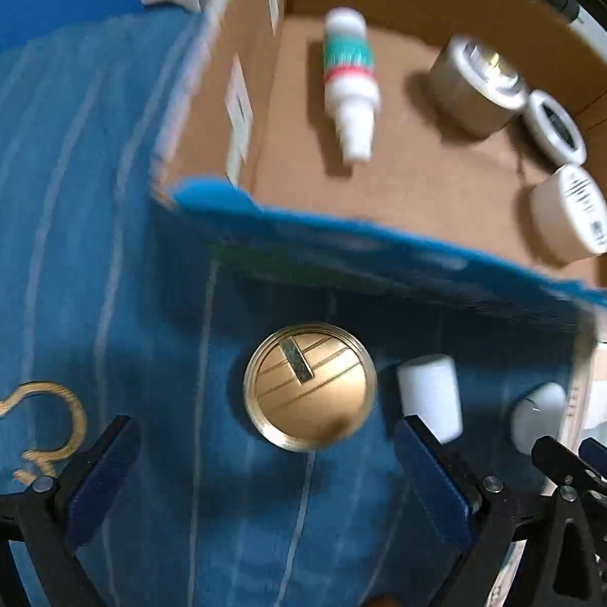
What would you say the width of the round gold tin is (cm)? 6.4 cm
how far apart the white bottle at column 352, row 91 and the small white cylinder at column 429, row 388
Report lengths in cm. 16.2 cm
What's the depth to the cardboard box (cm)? 11.6 cm
